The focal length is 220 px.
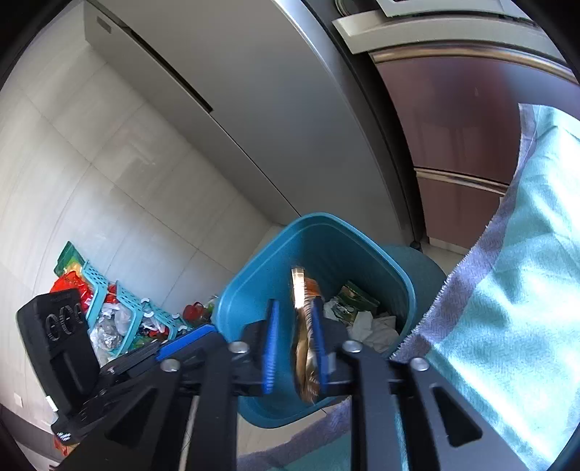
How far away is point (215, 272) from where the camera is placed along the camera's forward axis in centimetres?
135.7

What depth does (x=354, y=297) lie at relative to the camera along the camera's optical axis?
0.31 meters

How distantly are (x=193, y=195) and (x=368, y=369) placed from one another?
4.147 feet

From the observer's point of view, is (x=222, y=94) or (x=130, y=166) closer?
(x=222, y=94)

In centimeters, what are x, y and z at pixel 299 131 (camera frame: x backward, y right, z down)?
(-52.4, 1.9, -31.2)

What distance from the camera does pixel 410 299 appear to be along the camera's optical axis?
0.473ft

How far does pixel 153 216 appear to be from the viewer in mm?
1019

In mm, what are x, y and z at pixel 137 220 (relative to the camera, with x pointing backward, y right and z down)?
(-964, -817, -161)

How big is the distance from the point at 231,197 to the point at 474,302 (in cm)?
133.2

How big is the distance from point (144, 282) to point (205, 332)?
3.876 ft

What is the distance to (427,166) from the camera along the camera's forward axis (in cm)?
46.8

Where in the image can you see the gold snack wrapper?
(306, 348)

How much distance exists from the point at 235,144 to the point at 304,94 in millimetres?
466

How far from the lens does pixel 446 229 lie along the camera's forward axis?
601 millimetres

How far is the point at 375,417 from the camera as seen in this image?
45 millimetres

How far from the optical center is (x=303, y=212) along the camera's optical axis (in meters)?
1.00

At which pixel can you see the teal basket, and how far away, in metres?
[123, 311], 0.816 metres

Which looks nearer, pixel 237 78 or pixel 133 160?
pixel 237 78
